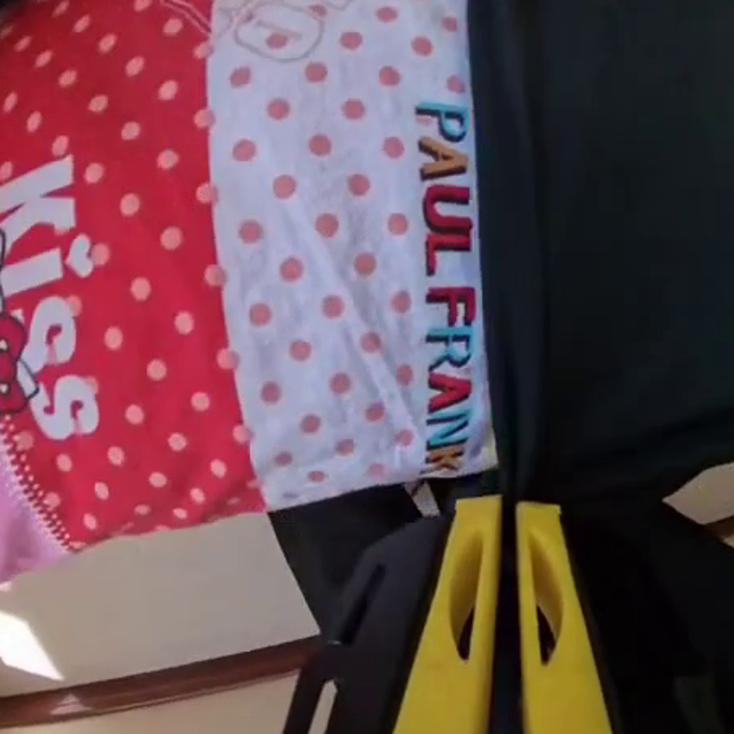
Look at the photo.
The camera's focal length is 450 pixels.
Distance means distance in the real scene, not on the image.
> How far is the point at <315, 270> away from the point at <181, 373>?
Approx. 6.2 cm.
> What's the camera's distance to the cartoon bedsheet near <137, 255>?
Approx. 16.2 cm.
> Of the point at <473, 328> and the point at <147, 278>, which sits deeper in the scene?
The point at <473, 328>.
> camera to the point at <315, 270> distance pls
Approx. 17.7 cm.
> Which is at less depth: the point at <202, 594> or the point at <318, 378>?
The point at <318, 378>.
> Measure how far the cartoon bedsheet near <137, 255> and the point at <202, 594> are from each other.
Approx. 89.1 cm.
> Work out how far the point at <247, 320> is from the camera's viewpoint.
Approx. 17.4 cm.
